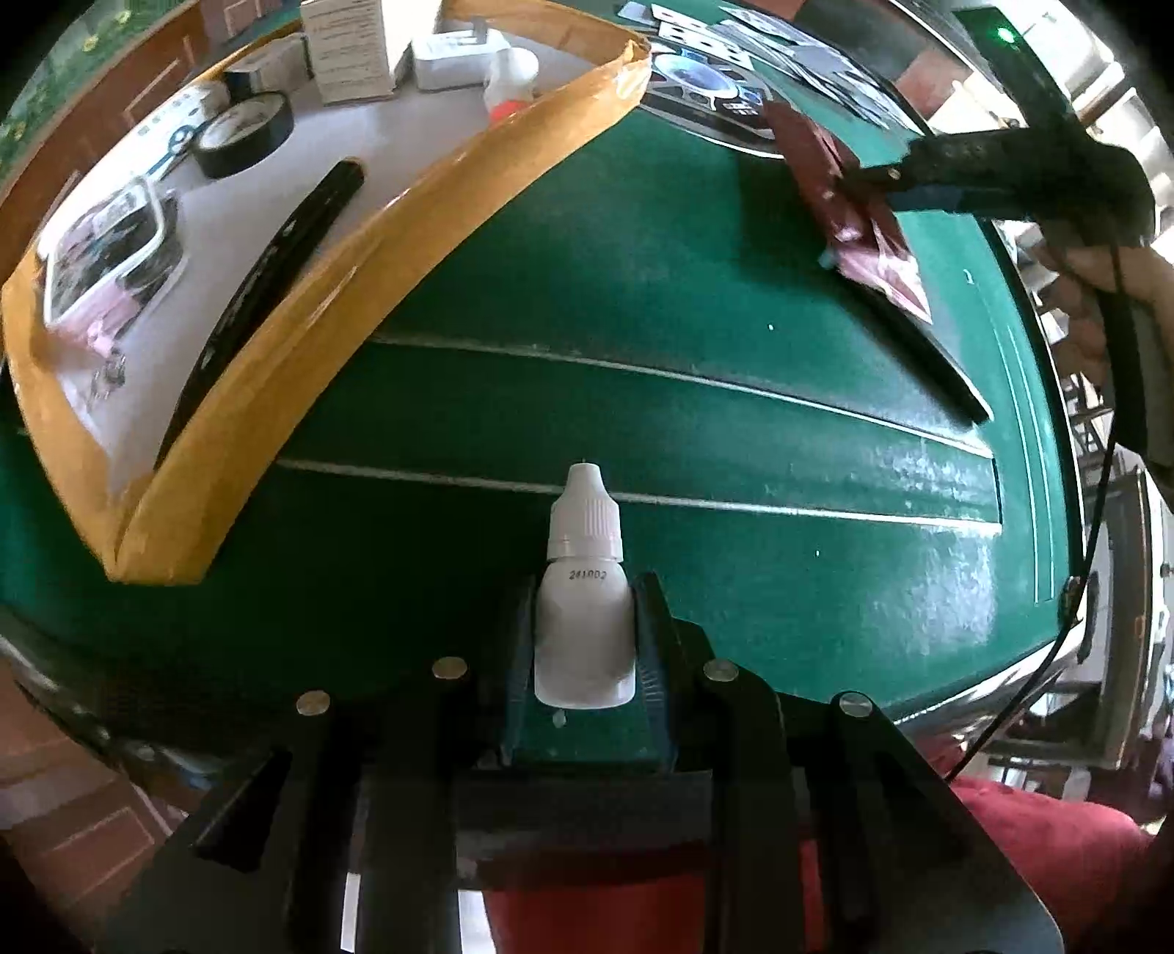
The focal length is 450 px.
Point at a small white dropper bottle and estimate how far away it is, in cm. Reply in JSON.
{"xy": [582, 616], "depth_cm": 10.6}
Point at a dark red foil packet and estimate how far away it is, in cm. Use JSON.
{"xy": [888, 271], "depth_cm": 17.1}
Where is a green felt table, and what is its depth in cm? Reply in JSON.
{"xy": [660, 410], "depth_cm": 15.0}
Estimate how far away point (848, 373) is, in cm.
17.5
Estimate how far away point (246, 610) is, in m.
0.109
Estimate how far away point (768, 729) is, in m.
0.061
